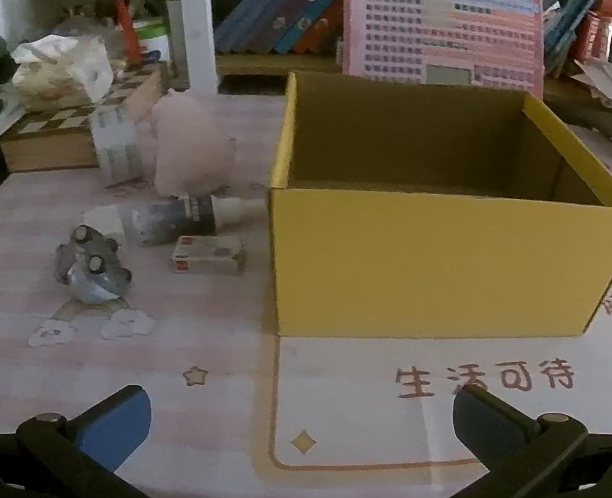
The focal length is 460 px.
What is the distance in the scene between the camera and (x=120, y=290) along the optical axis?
0.34 metres

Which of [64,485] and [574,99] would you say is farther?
[574,99]

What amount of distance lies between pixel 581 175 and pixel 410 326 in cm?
18.2

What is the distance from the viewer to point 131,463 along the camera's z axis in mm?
242

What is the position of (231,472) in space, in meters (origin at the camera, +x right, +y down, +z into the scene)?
(-0.042, 0.125, 0.241)

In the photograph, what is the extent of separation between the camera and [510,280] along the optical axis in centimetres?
28.4

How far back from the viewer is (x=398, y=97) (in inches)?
16.73

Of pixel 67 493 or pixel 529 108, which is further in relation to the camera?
pixel 529 108

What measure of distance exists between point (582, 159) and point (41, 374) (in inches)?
17.13

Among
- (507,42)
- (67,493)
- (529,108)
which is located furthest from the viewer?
(507,42)

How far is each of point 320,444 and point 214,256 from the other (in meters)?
0.17

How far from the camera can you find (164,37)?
712 mm

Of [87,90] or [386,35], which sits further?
[386,35]

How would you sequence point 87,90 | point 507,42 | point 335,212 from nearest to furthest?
point 335,212
point 87,90
point 507,42

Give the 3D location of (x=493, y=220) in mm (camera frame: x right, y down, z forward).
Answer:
(107, -17, 255)

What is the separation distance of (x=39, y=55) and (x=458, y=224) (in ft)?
1.89

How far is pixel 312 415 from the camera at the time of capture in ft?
0.90

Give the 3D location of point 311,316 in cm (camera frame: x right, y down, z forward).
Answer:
(0.4, 4.4, 31.0)

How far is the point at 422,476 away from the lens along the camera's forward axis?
240 millimetres

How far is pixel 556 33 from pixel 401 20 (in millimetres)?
296

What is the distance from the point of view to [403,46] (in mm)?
641

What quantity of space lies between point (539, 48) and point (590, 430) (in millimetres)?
603

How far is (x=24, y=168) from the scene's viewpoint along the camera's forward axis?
0.52m
